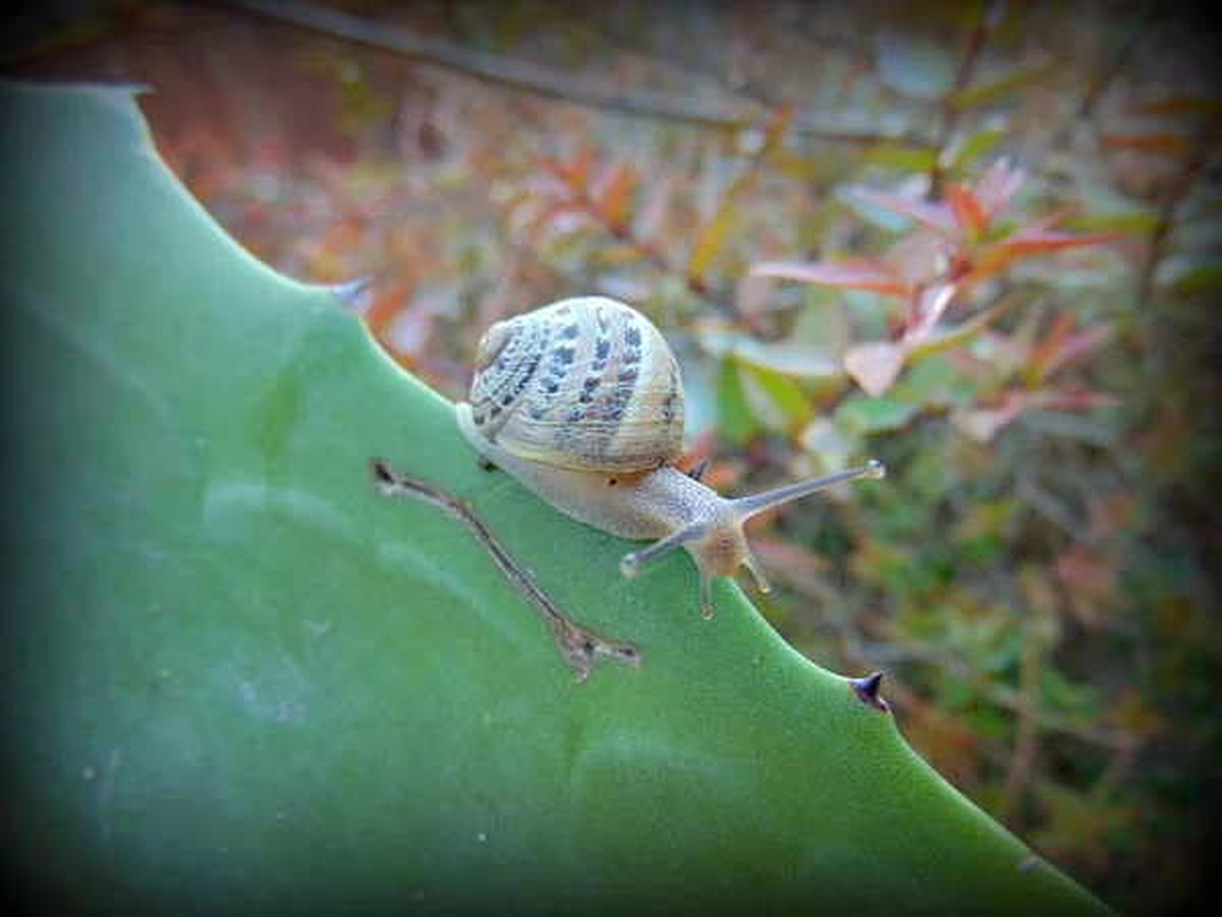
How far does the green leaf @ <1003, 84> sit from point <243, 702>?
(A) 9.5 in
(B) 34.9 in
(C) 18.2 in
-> A
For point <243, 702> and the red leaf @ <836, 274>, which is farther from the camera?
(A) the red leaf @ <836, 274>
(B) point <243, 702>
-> A
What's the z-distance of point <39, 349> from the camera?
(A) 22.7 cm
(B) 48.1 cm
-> A
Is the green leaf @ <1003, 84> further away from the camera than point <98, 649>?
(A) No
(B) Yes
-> B
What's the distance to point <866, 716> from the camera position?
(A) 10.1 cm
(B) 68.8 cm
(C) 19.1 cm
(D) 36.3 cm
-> C
